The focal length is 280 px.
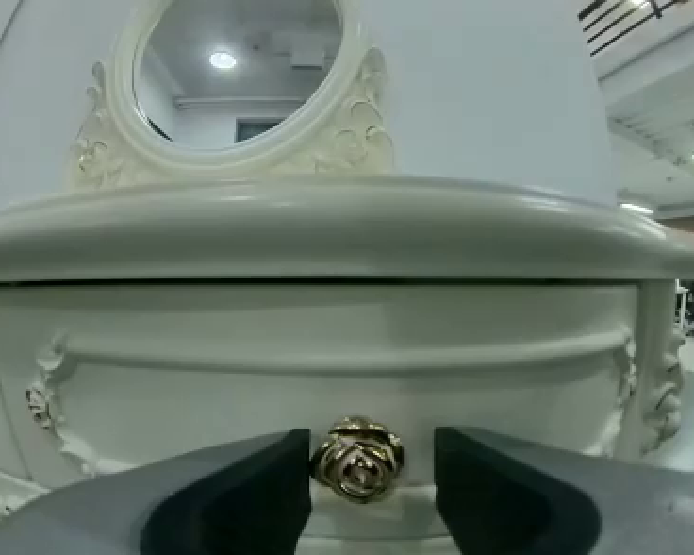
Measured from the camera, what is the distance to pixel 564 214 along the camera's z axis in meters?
0.093

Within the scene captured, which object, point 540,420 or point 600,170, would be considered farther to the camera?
point 600,170

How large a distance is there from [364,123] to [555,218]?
0.503 m

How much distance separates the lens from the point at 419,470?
100 mm

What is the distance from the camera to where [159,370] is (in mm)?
107

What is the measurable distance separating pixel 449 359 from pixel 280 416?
0.071 m

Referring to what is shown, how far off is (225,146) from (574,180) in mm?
842

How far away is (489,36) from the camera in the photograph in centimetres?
57.4

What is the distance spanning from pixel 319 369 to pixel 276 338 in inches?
0.79

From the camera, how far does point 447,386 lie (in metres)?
0.105

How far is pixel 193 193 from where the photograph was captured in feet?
0.304

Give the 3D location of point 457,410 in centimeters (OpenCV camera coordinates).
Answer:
(4.5, 5.5, 10.4)

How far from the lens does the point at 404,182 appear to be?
0.096 meters

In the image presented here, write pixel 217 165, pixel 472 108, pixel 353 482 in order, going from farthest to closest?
pixel 472 108
pixel 217 165
pixel 353 482

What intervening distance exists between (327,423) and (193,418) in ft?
0.190

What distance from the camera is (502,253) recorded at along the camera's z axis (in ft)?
0.318

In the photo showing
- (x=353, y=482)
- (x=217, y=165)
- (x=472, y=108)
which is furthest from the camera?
(x=472, y=108)

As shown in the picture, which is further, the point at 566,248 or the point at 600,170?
the point at 600,170

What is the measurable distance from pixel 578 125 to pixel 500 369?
91.8 centimetres

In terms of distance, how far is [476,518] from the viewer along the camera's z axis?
60mm

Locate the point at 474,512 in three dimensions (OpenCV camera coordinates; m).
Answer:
(0.035, 0.067, 0.061)

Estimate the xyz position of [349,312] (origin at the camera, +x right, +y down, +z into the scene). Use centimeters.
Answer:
(0.1, 1.3, 10.6)
